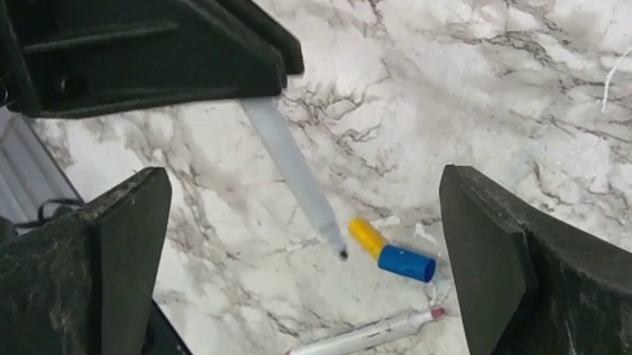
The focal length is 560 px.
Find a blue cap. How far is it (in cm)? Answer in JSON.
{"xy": [402, 261], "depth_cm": 32.7}
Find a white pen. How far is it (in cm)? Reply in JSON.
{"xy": [386, 331], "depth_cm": 32.3}
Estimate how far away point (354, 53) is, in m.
0.413
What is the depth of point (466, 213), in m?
0.126
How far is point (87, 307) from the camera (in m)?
0.096
